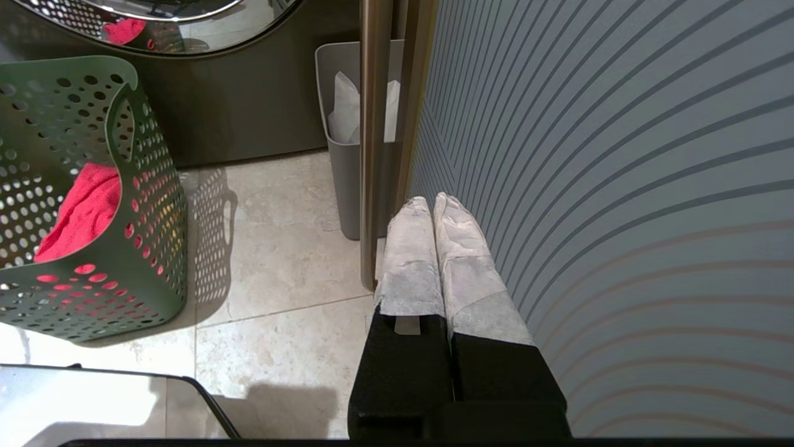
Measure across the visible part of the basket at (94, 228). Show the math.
True span: about 47.3 cm
Edges: (94, 56), (94, 341)
Span in pixels = 341 - 56 = 285 px
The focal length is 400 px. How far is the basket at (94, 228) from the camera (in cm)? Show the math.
Depth = focal length * true span / span in pixels = 400 * 47.3 / 285 = 66.4 cm
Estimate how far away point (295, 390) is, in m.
0.678
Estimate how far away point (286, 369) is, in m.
0.695
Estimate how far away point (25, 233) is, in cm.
67.7
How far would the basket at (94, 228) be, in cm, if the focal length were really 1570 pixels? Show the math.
Depth = focal length * true span / span in pixels = 1570 * 47.3 / 285 = 260.6 cm
